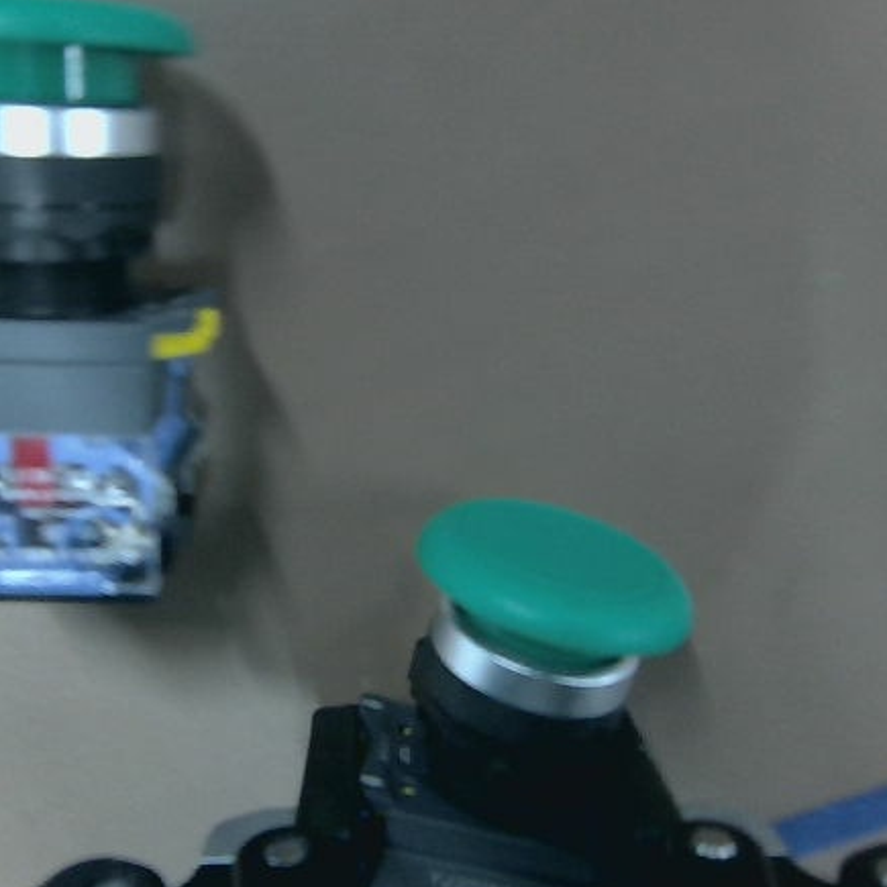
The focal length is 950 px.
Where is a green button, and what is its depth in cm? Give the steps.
Position in the image: (549, 586)
Opposite edges: (423, 536), (684, 641)
Span in the image = √((684 - 423)² + (641 - 536)²) = 281 px
Actual span ≈ 3.7 cm
Distance = focal length × actual span / span in the image = 950 × 3.7 / 281 = 12.5 cm
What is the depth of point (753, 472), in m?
0.161
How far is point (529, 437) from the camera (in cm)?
15.8
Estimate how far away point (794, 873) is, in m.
0.115
